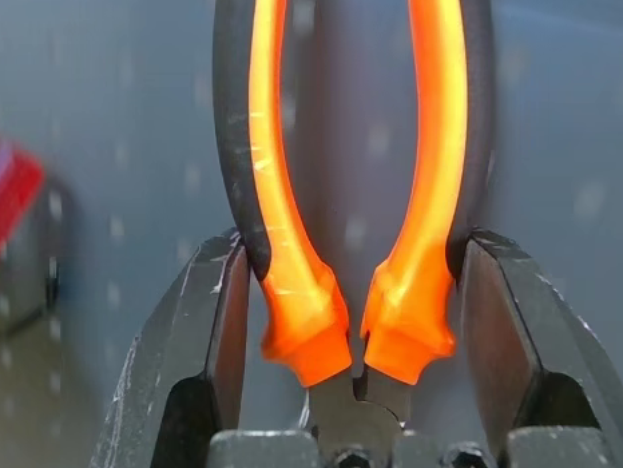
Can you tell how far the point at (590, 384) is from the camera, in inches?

~3.3 inches.

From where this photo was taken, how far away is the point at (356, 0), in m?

~0.125 metres.

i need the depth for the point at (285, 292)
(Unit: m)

~0.119 metres.

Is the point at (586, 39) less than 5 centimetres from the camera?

No.

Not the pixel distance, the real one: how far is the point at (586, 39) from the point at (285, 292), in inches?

~3.3 inches.

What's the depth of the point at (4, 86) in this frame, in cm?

~17.1 centimetres.

